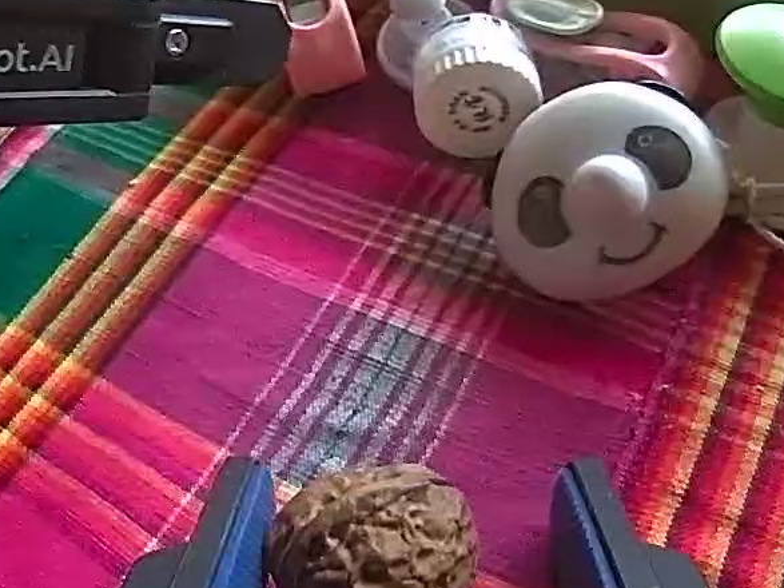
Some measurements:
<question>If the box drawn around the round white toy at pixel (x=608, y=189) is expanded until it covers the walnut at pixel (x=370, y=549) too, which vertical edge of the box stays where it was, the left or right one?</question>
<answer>Right.</answer>
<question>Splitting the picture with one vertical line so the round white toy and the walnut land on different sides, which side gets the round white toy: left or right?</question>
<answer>Right.</answer>
